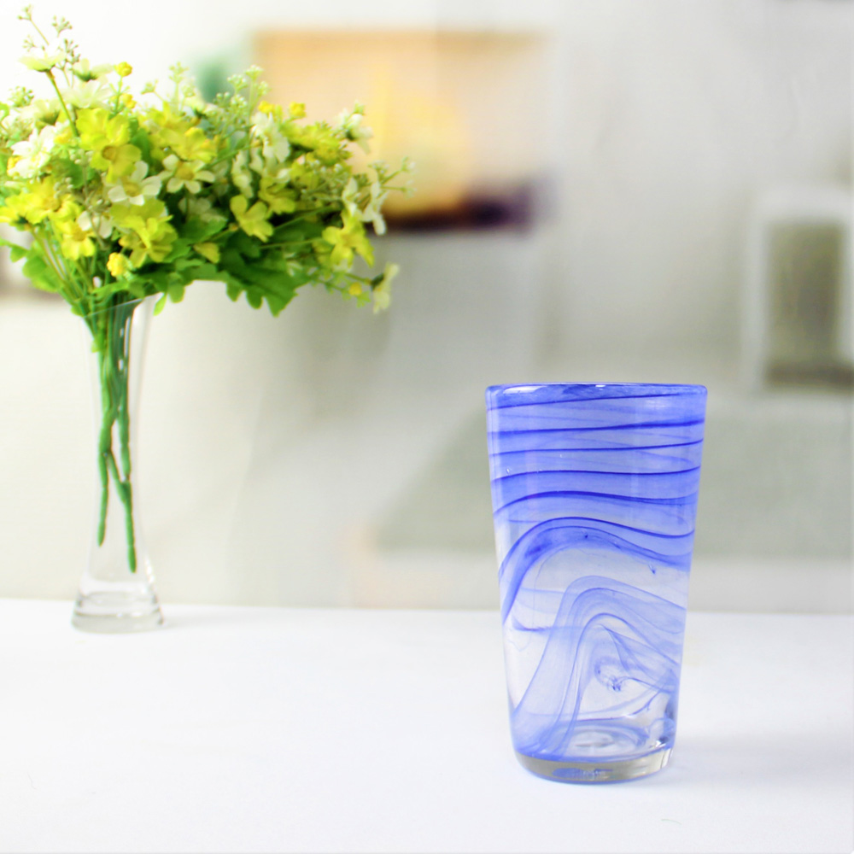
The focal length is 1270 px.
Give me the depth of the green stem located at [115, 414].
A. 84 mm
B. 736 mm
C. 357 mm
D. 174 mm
B.

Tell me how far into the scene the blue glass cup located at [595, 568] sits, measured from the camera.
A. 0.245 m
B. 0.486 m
B.

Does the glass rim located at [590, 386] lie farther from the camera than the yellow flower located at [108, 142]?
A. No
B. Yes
A.

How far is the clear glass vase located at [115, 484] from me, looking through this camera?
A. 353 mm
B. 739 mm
B.

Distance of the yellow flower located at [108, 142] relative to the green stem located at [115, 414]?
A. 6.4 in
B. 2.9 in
A.

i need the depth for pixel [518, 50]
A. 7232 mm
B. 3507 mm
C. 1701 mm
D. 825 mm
D.

